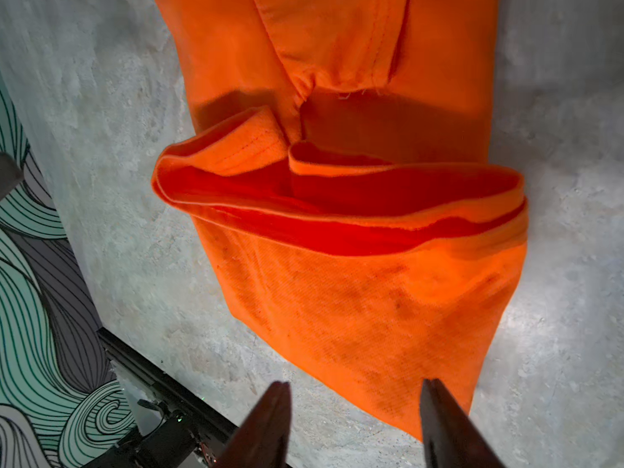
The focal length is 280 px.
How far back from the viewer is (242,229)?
170 mm

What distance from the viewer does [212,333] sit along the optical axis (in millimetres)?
357

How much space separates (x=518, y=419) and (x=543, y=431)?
14 millimetres

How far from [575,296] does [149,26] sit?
1.026 ft

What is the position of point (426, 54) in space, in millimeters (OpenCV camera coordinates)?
(49, -72, 115)

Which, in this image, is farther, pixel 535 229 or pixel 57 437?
pixel 57 437

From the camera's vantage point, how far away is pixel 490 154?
0.398 feet

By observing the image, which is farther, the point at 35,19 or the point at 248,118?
the point at 35,19

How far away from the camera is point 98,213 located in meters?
0.428

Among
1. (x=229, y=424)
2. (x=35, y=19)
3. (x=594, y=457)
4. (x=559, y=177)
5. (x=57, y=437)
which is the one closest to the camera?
(x=559, y=177)

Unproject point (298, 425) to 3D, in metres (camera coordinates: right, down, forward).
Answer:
(-0.012, 0.194, 0.313)

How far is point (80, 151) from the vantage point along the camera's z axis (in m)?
0.390

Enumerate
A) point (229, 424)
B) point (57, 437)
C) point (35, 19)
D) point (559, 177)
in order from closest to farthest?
point (559, 177), point (35, 19), point (229, 424), point (57, 437)

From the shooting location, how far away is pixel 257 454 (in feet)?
0.221

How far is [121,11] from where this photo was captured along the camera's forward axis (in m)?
0.236

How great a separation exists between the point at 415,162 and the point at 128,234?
385mm

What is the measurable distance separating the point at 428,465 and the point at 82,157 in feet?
1.536

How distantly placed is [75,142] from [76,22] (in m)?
0.150

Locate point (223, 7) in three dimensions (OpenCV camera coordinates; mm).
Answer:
(-44, -107, 150)

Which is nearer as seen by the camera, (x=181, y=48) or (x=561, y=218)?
(x=561, y=218)

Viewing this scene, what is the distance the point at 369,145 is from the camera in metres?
0.138

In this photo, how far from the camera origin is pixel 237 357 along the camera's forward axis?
0.340 metres

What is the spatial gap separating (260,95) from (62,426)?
79.5cm
